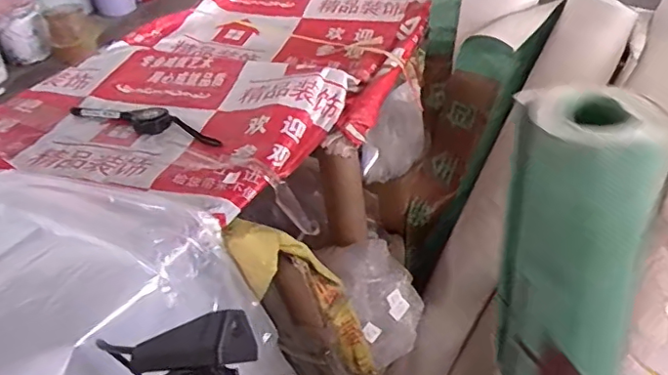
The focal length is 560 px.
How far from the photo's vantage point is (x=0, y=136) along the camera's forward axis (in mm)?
865

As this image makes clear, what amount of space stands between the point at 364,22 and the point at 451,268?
1.870 feet

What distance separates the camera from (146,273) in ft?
1.997

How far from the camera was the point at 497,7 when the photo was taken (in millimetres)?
1094

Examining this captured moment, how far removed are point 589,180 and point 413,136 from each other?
26.62 inches

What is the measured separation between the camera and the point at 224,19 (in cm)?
124.4

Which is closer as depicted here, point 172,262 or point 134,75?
point 172,262

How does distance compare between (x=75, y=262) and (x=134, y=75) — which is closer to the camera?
(x=75, y=262)

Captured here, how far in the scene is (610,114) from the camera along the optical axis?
0.578m

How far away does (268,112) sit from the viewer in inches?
34.45

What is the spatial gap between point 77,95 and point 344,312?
59.0cm

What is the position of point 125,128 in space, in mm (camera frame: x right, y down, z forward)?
(-326, -92, 879)

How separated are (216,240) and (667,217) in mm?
831

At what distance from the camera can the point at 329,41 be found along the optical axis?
1.142 m

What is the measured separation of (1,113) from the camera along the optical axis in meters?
0.929

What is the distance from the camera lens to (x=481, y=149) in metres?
1.178

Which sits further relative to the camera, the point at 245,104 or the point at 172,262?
the point at 245,104

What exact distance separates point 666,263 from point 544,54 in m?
0.456

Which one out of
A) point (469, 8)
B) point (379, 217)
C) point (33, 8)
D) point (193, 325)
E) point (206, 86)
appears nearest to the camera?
point (193, 325)

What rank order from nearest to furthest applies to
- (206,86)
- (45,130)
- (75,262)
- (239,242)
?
(75,262) < (239,242) < (45,130) < (206,86)

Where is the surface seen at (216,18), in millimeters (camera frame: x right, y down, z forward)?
(-257, -369, 1228)

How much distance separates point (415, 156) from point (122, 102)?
23.72 inches

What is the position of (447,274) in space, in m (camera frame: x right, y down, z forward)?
(0.256, 0.197, 1.268)
